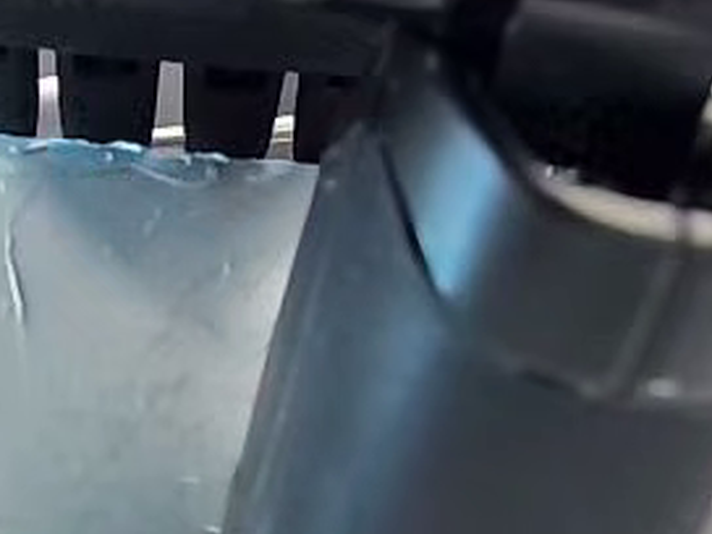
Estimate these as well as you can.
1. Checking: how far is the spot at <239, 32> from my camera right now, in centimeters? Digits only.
7.8
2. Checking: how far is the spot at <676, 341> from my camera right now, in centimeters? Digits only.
5.1
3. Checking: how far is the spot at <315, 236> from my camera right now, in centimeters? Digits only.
6.3
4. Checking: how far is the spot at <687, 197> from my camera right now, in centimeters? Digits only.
6.0
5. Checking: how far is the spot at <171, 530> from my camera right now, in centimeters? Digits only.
8.3
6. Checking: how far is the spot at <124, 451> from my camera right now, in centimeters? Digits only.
8.2
